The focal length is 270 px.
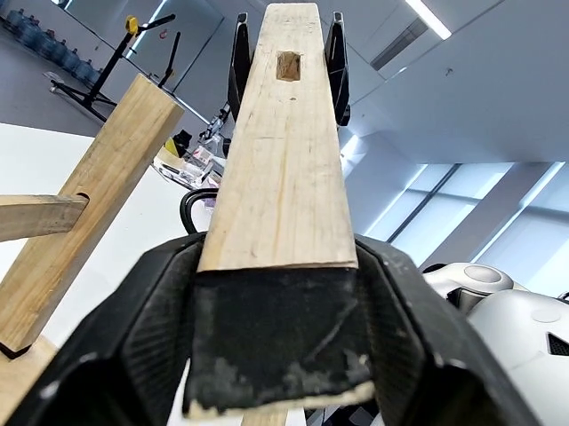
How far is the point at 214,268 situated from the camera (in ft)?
0.229

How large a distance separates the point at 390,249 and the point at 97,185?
0.602ft

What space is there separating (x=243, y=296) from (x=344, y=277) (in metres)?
0.027

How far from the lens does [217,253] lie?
7.3 cm

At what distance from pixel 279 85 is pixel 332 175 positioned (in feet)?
0.201

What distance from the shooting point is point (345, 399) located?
2.55 inches

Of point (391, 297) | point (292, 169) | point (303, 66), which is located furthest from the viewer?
point (303, 66)

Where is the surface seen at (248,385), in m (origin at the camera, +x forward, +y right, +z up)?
(0.066, -0.009, -0.039)

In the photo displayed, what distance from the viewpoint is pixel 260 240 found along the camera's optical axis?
0.074 m

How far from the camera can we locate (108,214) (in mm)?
180

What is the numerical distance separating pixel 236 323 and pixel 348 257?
0.033 metres

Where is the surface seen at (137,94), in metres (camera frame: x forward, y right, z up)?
(0.164, -0.090, 0.081)

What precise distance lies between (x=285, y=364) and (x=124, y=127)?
0.172 m

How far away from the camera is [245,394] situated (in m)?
0.065

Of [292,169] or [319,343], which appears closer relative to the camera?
[319,343]

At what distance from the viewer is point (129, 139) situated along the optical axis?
17.0cm

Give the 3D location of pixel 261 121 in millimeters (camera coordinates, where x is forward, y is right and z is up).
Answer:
(108, -10, 43)

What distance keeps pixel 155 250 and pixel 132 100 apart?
13.6 centimetres

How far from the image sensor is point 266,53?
14.7 centimetres

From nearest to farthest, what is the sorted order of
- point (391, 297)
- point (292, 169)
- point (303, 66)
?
point (391, 297)
point (292, 169)
point (303, 66)

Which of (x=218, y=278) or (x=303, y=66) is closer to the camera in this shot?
(x=218, y=278)

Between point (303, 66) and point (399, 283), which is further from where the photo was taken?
point (303, 66)

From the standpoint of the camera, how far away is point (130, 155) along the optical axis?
17.2 cm
